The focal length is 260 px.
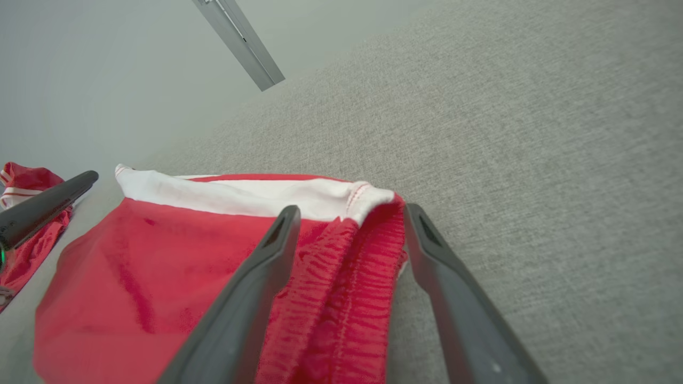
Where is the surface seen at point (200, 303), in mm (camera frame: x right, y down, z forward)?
(-74, 60, 139)

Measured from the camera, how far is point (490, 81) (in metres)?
0.159

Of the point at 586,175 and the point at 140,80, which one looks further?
the point at 140,80

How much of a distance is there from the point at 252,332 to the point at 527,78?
184 mm

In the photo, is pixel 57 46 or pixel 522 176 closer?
pixel 522 176

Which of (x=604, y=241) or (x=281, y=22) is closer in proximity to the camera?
(x=604, y=241)

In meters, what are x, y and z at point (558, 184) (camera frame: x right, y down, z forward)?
(0.092, -0.003, 0.108)

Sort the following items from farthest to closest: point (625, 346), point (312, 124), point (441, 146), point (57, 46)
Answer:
point (57, 46) → point (312, 124) → point (441, 146) → point (625, 346)

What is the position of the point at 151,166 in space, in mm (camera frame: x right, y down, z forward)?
(-252, -32, 347)

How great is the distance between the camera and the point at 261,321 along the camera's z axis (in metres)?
0.070

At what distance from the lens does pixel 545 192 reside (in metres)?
0.109

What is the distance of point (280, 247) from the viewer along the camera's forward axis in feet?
0.279

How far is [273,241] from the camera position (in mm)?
89

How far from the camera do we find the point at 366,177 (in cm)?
15.6

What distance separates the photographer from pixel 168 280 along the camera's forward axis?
0.532ft

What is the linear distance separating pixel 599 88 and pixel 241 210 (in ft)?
0.675

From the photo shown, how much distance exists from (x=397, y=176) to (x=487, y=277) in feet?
0.219

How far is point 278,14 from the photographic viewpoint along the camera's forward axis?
55.3 centimetres

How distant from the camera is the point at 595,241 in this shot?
0.092m

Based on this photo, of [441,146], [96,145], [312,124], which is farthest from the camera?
[96,145]

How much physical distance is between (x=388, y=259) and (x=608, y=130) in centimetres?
11.3

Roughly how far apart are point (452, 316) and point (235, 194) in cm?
14.7

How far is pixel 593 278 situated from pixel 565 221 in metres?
0.022
